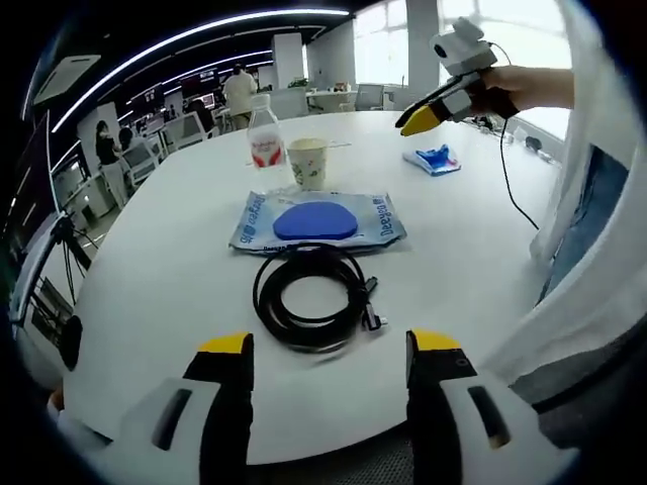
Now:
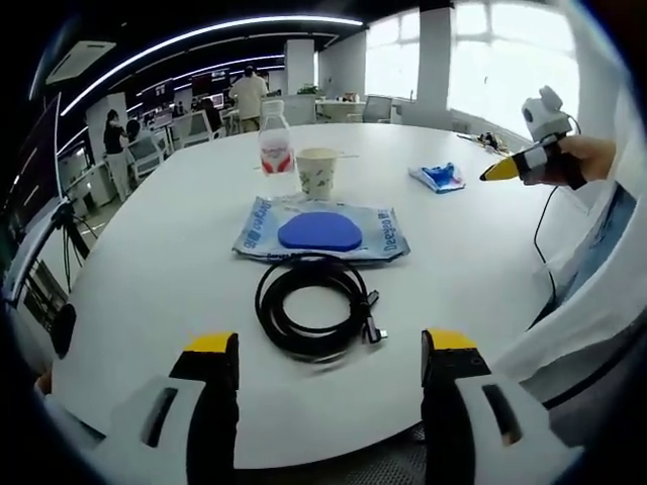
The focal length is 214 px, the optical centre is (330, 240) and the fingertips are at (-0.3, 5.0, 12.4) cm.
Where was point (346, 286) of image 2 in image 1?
[343, 274]
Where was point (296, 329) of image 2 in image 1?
[295, 321]
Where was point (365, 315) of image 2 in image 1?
[364, 303]
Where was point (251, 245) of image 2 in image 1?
[247, 239]
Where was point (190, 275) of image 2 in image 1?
[189, 275]
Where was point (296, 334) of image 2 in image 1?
[296, 326]
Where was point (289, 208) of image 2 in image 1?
[283, 200]
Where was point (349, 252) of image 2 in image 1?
[345, 239]
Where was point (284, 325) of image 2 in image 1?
[283, 318]
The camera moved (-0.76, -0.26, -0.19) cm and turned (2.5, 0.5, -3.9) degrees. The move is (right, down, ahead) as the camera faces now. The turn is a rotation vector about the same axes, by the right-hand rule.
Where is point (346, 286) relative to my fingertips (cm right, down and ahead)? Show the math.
Match in image 1: (343, 274)
Lens distortion: small
Without the rotation = (343, 274) rotated by (-2.5, -0.5, 3.9) degrees = (339, 284)
Disparity in x = 339 − 346 = -7 px, too small to triangulate
Depth by eye ≈ 21.7 cm
Right of the camera ≈ 1.7 cm
Down from the camera ≈ 4.8 cm
From the fingertips = (right, down, depth) − fingertips = (1.7, 4.8, 21.7) − (-0.3, 5.0, 12.4) = (2.0, -0.2, 9.3) cm
Between the fingers? no
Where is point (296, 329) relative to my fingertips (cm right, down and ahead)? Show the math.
Match in image 1: (295, 321)
Lens distortion: small
Without the rotation = (295, 321) rotated by (-2.5, -0.5, 3.9) degrees = (287, 329)
Disparity in x = 287 − 296 = -9 px, too small to triangulate
Depth by eye ≈ 18.7 cm
Right of the camera ≈ -3.2 cm
Down from the camera ≈ 8.5 cm
From the fingertips = (right, down, depth) − fingertips = (-3.2, 8.5, 18.7) − (-0.3, 5.0, 12.4) = (-2.9, 3.5, 6.3) cm
Between the fingers? no
